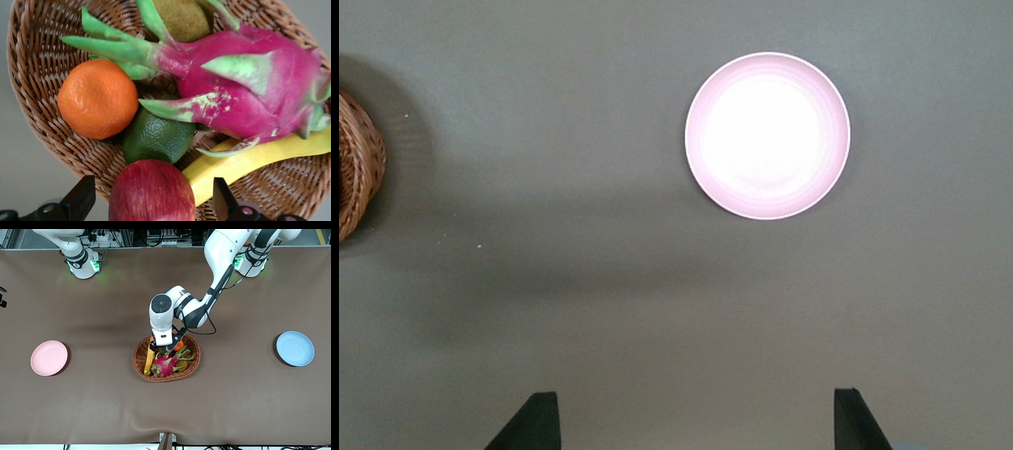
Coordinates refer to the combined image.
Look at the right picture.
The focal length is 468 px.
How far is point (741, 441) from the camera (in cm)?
66.3
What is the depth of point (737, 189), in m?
0.579
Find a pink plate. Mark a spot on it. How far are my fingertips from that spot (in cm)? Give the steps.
Where the fingertips would meet: at (697, 397), depth ≈ 16.4 cm
Pink plate: at (766, 135), depth ≈ 56.7 cm
Forward = object depth - fingertip depth = 56.7 - 16.4 = 40.3 cm
Right of the fingertips ≈ 5.8 cm
Down from the fingertips ≈ -17.1 cm
Straight-line distance = √(forward² + right² + down²) = √(40.3² + 5.8² + (-17.1)²) = 44.2 cm
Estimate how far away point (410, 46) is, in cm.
56.5
